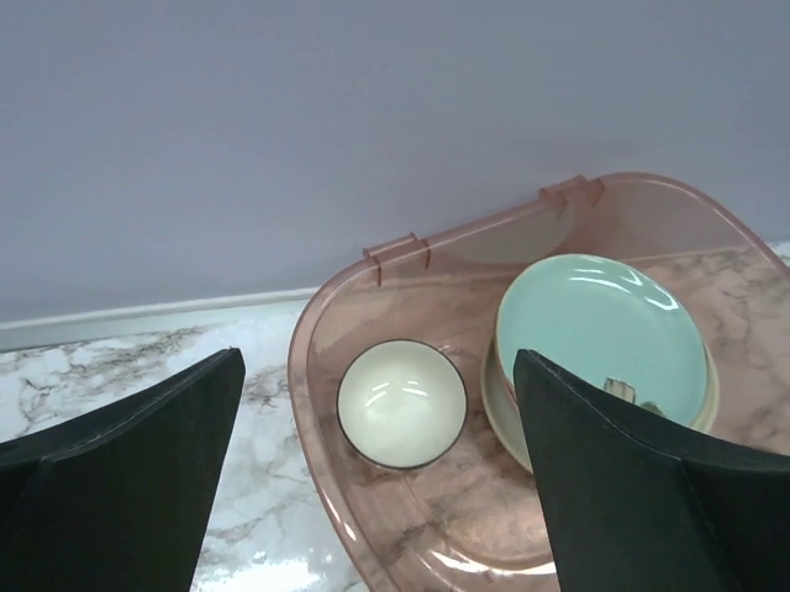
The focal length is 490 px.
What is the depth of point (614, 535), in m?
0.082
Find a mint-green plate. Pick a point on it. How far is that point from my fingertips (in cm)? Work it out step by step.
Where the fingertips would meet: pixel (377, 362), depth ≈ 14.9 cm
Mint-green plate: pixel (590, 313), depth ≈ 46.3 cm
Ahead = object depth − fingertip depth = 46.3 − 14.9 = 31.4 cm
Right of the fingertips ≈ 19.1 cm
Down from the fingertips ≈ -0.7 cm
Total distance = √(ahead² + right² + down²) = √(31.4² + 19.1² + (-0.7)²) = 36.8 cm
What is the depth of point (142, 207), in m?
0.382
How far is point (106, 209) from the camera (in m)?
0.376
